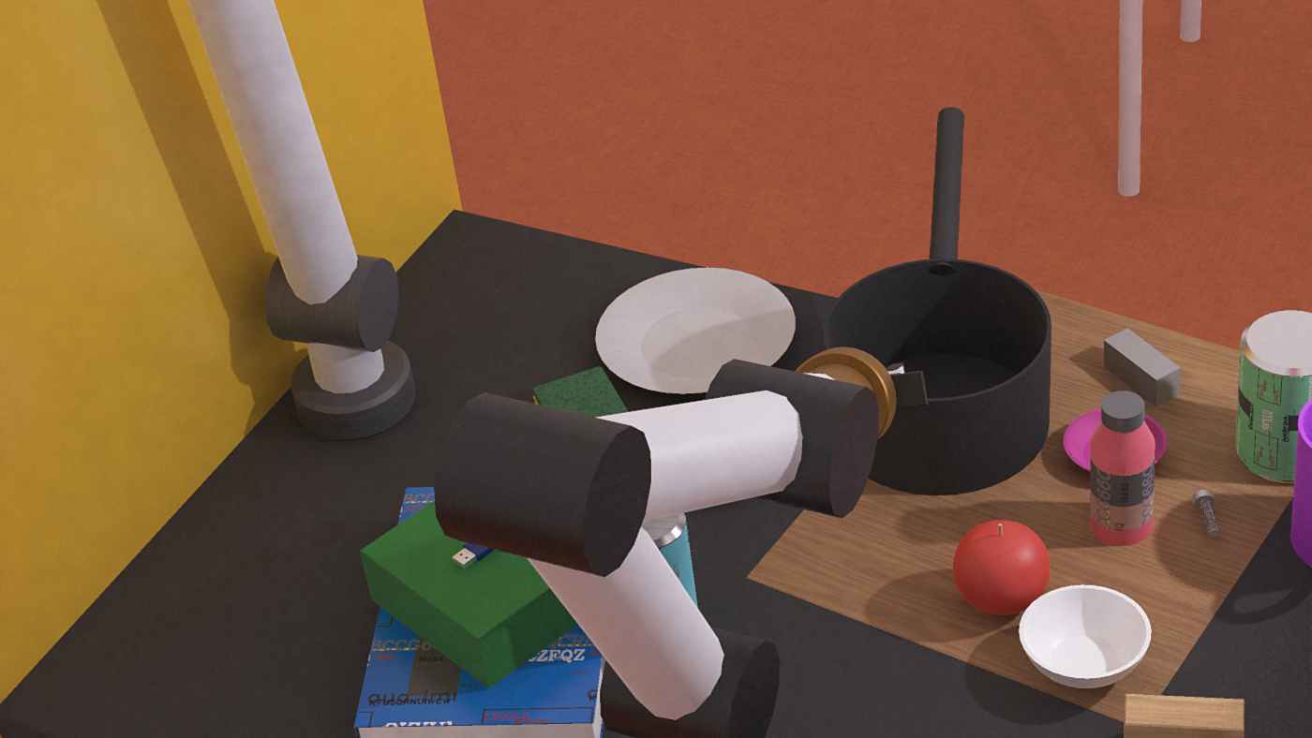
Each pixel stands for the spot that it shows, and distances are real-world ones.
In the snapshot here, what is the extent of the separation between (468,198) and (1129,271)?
90.6 centimetres

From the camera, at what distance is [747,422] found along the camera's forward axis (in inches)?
56.66

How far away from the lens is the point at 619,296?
2.13 metres

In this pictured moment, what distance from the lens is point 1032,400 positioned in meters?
1.90

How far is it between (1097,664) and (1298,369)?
0.26 meters

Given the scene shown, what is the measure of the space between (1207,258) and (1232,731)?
1666mm

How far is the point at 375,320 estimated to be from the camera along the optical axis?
2000mm

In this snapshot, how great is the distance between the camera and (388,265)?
201.0cm

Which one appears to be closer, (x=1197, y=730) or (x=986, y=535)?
(x=1197, y=730)

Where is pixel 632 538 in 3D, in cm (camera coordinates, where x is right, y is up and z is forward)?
(-1.2, -8.8, 133.1)

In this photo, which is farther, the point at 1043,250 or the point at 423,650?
the point at 1043,250

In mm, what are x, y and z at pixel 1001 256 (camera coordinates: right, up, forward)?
(443, 145, 3309)

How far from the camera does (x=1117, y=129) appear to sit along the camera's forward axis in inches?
137.72

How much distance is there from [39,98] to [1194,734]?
2.886 feet

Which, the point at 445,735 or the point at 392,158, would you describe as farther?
the point at 392,158

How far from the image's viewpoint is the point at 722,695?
59.90 inches

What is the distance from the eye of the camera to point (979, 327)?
2.02m
